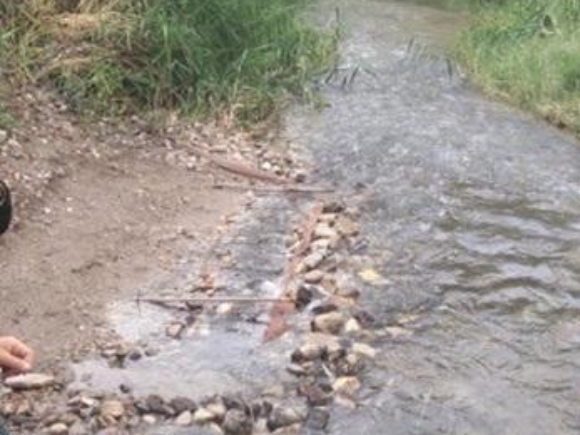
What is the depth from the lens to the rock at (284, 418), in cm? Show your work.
Edges: (266, 418), (301, 418)
True size parallel to the image plane ≈ 13.3 cm
Size in pixels = 301 - 266 = 35 px
Focal length ≈ 980 px
Depth = focal length × true size / size in pixels = 980 × 13.3 / 35 = 372.4 cm
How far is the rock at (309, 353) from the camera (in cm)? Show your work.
Edges: (290, 356), (325, 350)
True size parallel to the image plane ≈ 15.0 cm
Size in pixels = √((325 - 290)² + (356 - 350)²) = 36 px
Depth = focal length × true size / size in pixels = 980 × 15.0 / 36 = 408.3 cm
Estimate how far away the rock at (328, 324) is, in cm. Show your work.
Edges: (311, 322), (344, 322)
True size parallel to the image plane ≈ 15.2 cm
Size in pixels = 344 - 311 = 33 px
Depth = focal length × true size / size in pixels = 980 × 15.2 / 33 = 451.4 cm
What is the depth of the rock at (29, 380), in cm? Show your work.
Edges: (4, 382), (54, 378)
True size parallel to the image plane ≈ 20.4 cm
Size in pixels = √((54 - 4)² + (382 - 378)²) = 50 px
Depth = focal length × true size / size in pixels = 980 × 20.4 / 50 = 399.8 cm
